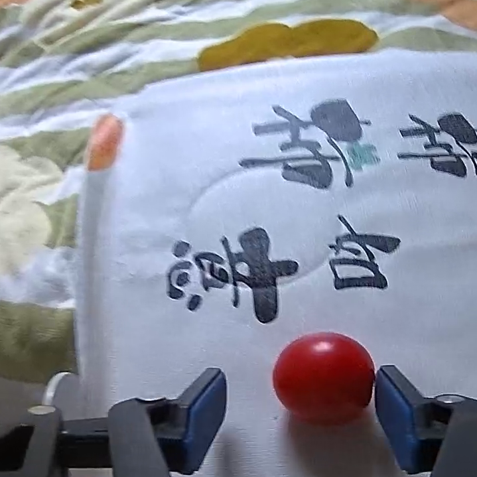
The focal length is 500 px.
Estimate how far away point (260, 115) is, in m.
0.266
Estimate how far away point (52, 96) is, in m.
0.640
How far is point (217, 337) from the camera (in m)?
0.187
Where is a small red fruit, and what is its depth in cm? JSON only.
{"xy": [322, 374], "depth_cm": 15.2}
